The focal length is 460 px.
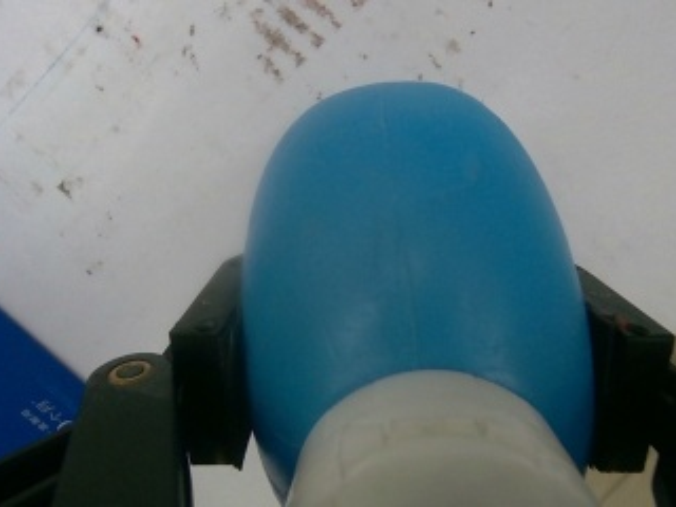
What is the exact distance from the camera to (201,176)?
23.0cm

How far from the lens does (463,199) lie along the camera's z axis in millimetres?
82

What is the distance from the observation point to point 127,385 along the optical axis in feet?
0.231

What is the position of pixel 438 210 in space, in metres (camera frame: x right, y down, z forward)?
(0.018, -0.008, 0.080)

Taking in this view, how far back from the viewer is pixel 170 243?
239mm

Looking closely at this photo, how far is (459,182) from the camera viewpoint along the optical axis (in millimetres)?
83

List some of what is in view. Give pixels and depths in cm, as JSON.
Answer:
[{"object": "blue bottle", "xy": [410, 263], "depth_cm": 7.6}]

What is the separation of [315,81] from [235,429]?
17.8 cm

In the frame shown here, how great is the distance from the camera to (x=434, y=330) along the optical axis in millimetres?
72

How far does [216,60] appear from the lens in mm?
218

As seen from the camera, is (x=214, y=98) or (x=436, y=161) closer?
(x=436, y=161)

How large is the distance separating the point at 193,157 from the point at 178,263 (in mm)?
55

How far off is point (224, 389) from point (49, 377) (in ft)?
0.700

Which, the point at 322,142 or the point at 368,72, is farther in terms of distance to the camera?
the point at 368,72

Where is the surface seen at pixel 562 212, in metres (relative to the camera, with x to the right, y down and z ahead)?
(0.114, -0.021, 0.229)

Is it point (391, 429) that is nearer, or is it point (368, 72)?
point (391, 429)

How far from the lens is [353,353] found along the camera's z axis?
0.236ft

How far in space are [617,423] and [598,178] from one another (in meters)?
0.182
